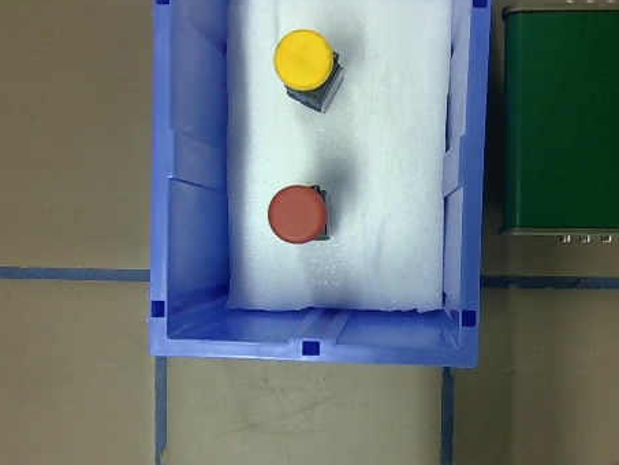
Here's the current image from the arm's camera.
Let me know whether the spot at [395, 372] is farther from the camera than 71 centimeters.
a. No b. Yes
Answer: a
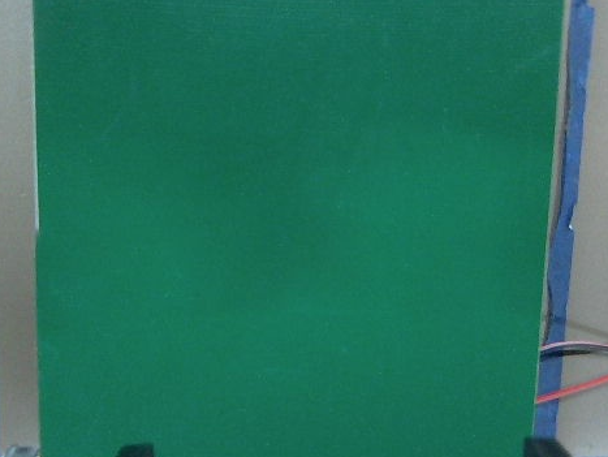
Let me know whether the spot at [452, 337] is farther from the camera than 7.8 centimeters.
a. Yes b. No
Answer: a
